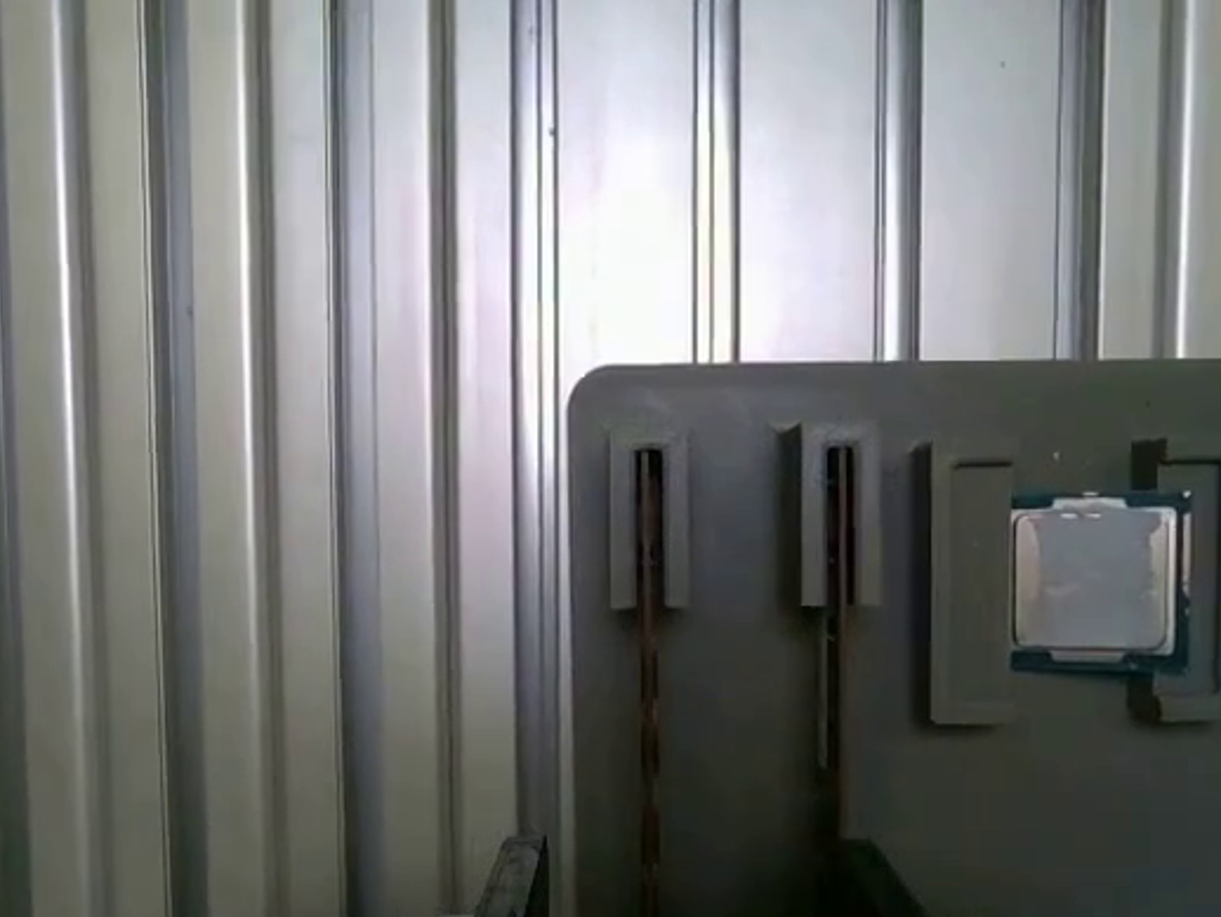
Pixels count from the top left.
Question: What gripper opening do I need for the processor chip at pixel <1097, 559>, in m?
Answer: Somewhere near 0.033 m.

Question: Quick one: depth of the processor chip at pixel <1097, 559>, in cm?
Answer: The depth is 18.7 cm.

